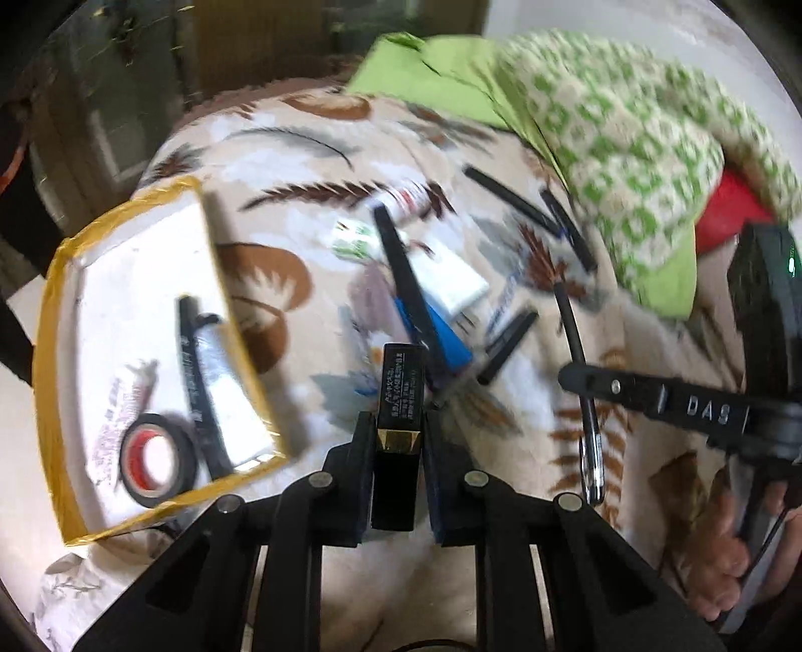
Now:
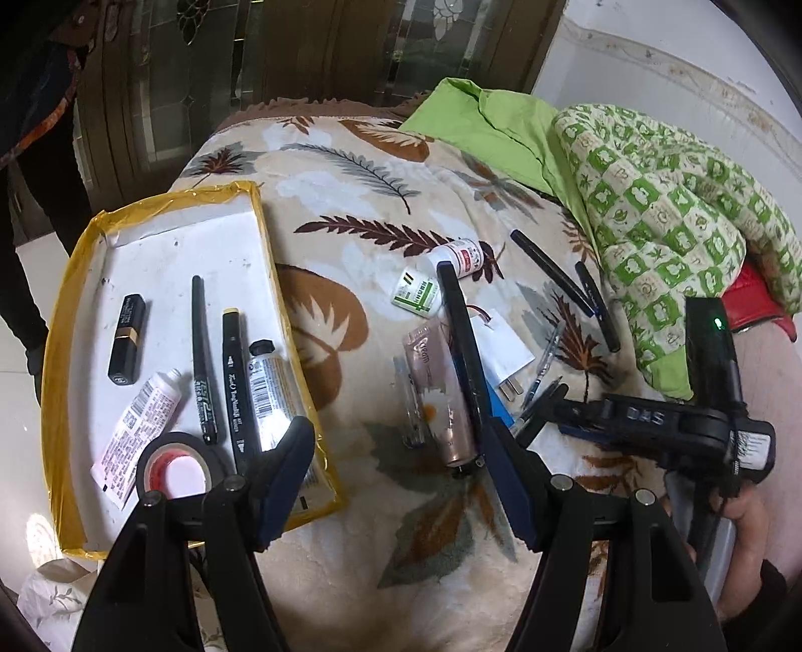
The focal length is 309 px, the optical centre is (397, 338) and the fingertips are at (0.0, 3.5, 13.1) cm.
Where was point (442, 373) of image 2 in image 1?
[387, 316]
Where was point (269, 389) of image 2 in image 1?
[215, 359]
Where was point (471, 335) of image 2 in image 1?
[411, 275]
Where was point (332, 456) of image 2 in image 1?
[279, 415]
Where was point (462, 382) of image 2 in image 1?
[407, 323]
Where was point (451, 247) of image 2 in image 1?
[391, 191]
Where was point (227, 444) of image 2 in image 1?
[189, 416]
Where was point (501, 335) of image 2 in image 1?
[445, 267]
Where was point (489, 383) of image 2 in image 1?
[440, 318]
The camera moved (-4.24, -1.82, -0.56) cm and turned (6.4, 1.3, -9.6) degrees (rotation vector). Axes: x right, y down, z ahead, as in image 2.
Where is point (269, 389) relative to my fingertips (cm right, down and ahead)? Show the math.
In image 1: (215, 359)
Lens distortion: too large to triangulate
Depth by eye ≈ 16.5 cm
Right of the camera ≈ -7.4 cm
Down from the camera ≈ 2.9 cm
From the fingertips = (right, down, depth) - fingertips = (-7.4, 2.9, 16.5) - (0.0, 3.5, 13.1) = (-7.4, -0.6, 3.4) cm
If I closed now, would that point be between the fingertips? no
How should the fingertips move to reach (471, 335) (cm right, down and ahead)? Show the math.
In image 1: (411, 275)
Lens distortion: small
Without the rotation = (411, 275) rotated by (-6.4, -1.3, 9.6) degrees = (411, 313)
Shift in x = 411 - 471 = -60 px
Pixels from centre = 411 - 397 = 14 px
Depth = (focal length * move right - pixels from centre * move ahead) / shift = (309 * (-4.24) - 14 * (-0.56)) / (-60) = (-1310.16 - (-7.84)) / (-60) = -1302.32 / (-60) = 21.7 cm
Right of the camera = (x - centre x) * depth / focal length = (471 - 397) * 21.7 / 309 = 5.2 cm
Down from the camera = (y - centre y) * depth / focal length = (335 - 338) * 21.7 / 309 = -0.2 cm
From the fingertips = (right, down, depth) - fingertips = (5.2, -0.2, 21.7) - (0.0, 3.5, 13.1) = (5.2, -3.7, 8.6) cm
If I closed now, would that point be between the fingertips? no
